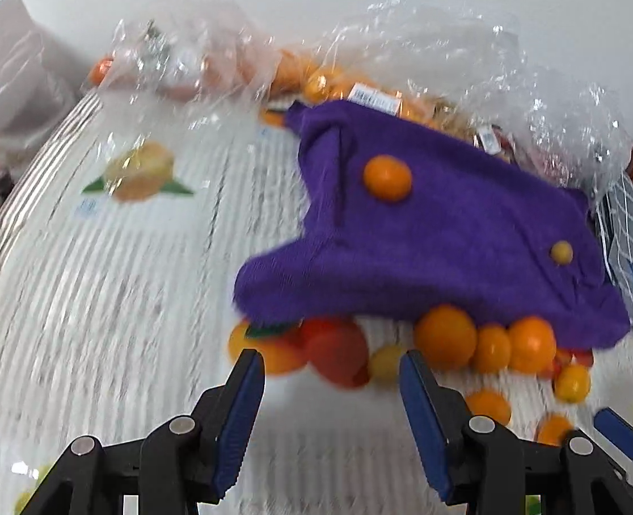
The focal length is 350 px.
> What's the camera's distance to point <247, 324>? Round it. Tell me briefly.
The distance between the lens and point <247, 324> is 19 cm.
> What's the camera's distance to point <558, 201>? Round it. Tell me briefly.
The distance between the lens and point <558, 201> is 36 cm.
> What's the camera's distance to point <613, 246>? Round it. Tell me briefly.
The distance between the lens and point <613, 246> is 34 cm.
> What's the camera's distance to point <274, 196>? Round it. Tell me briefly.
The distance between the lens and point <274, 196> is 27 cm.
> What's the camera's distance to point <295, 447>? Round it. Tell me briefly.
The distance between the lens and point <295, 447> is 16 cm.
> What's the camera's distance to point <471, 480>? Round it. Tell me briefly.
The distance between the lens and point <471, 480> is 6 cm.
